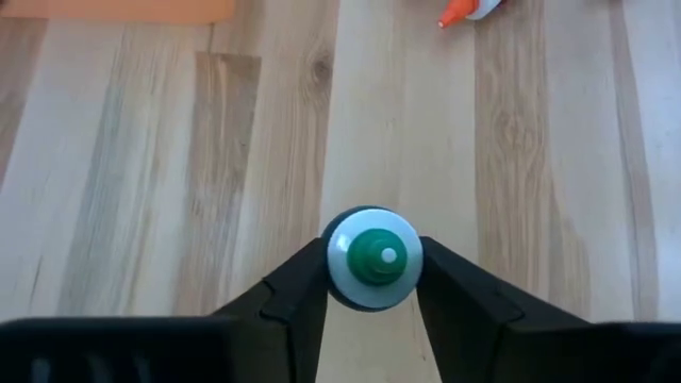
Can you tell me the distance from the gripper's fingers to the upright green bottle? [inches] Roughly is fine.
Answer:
1 in
